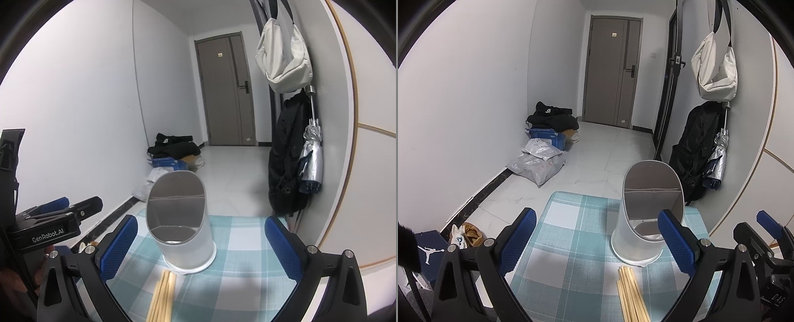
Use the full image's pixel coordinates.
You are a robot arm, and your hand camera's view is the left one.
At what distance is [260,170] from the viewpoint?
1.59 metres

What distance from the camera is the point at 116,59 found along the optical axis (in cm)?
89.2

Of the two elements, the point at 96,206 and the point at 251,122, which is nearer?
the point at 96,206

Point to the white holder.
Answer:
(182, 222)

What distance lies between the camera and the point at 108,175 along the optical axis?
3.406ft

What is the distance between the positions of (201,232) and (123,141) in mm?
1197

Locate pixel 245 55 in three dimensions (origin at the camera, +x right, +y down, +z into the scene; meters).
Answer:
(0.681, -1.835, 1.822)

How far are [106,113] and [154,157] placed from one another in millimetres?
617

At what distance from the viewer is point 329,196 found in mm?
302

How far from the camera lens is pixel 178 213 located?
0.27 meters

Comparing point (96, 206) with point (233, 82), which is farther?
point (233, 82)

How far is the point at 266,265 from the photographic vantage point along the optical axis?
245 mm

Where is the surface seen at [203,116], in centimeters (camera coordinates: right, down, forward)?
(1.2, -97.3, 254.8)

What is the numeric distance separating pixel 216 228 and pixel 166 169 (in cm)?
113.6

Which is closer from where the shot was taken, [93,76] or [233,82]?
[93,76]

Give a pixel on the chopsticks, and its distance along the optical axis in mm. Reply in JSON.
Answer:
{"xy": [161, 295], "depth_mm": 208}

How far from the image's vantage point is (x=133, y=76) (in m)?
1.13

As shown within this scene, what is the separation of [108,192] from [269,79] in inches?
48.84

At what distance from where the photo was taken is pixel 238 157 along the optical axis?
2062 mm
